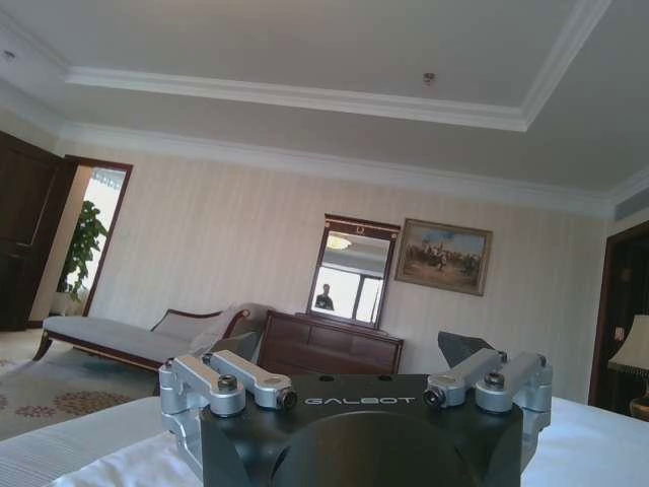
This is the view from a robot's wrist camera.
does the dark wooden dresser at pixel (329, 353) sit further than 6 m away from the lens
(yes/no)
no
please estimate depth for the gilt-framed painting at pixel (444, 257)
The camera is 3.63 m from the gilt-framed painting at pixel (444, 257).
closer to camera: pixel (444, 255) or pixel (145, 414)?
Pixel (145, 414) is closer.
Depth reading at pixel (403, 203)?
3.79 m.
How much distance separates the camera from pixel (135, 349)?
It's about 3.18 m away.
I'd like the distance from the camera to pixel (287, 300).
3.80 m or so.
